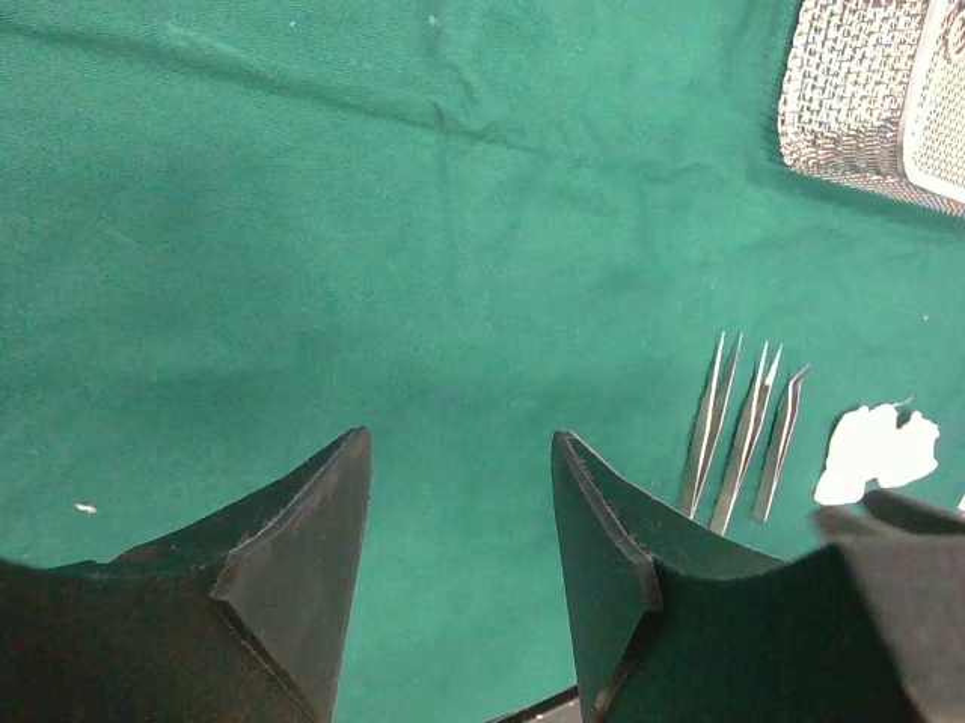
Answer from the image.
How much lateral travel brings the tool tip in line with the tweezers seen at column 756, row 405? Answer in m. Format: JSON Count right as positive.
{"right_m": 0.177}
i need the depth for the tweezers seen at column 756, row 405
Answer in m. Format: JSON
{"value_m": 0.372}
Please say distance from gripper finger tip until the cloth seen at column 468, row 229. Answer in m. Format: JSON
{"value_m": 0.103}
